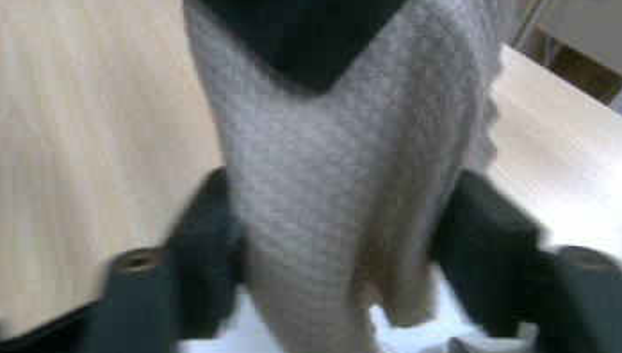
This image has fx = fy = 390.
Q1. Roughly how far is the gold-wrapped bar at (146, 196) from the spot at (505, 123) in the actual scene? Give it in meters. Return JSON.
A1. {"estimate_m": null}

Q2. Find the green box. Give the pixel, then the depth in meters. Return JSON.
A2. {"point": null, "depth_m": null}

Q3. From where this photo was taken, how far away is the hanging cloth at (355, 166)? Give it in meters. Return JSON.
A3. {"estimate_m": 0.08}

